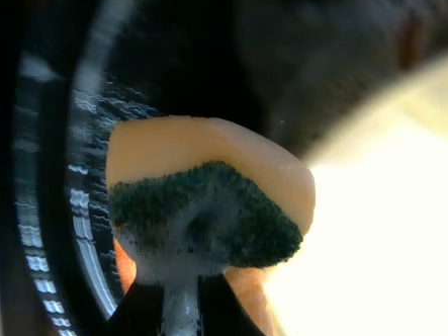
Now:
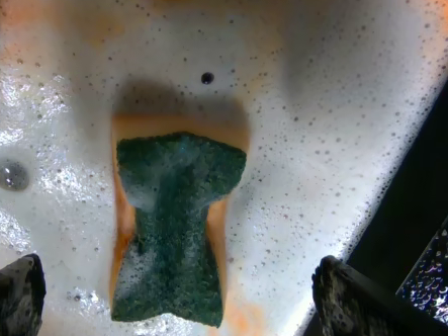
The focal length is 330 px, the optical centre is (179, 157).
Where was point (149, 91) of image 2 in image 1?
out of view
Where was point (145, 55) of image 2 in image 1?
out of view
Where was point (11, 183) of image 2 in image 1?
out of view
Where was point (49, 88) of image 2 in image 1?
out of view
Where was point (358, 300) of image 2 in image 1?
on the gripper
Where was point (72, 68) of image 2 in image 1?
out of view
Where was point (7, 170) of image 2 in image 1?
out of view
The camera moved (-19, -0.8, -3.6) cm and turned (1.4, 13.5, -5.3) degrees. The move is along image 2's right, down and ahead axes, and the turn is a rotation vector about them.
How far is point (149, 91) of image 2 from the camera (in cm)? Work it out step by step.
In image 1: out of view, so can't triangulate
Estimated depth ≈ 13.4 cm
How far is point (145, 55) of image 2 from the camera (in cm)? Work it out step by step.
In image 1: out of view, so can't triangulate
Estimated depth ≈ 12.9 cm
